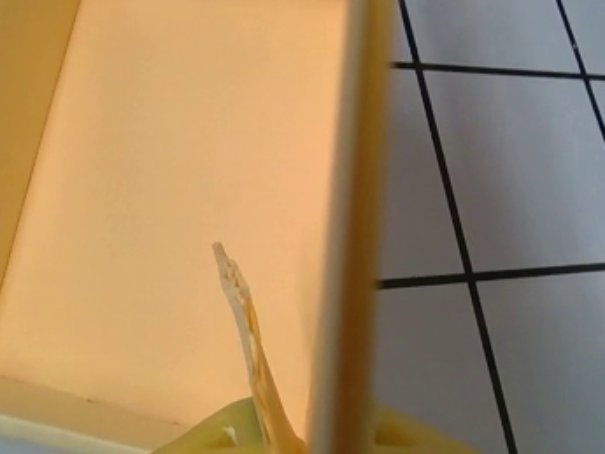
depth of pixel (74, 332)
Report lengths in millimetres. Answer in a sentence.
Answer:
Pixel (74, 332) sits 201 millimetres from the camera.
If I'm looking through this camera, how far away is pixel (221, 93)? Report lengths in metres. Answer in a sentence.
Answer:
The z-distance from the camera to pixel (221, 93) is 0.213 metres.
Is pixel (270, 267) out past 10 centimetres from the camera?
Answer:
yep
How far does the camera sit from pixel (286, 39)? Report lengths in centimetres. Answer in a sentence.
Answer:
Pixel (286, 39) lies at roughly 21.5 centimetres from the camera.
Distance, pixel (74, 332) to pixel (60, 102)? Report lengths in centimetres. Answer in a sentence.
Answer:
Taking depth into account, pixel (74, 332) and pixel (60, 102) are 7.4 centimetres apart.
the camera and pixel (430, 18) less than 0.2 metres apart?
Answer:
nope
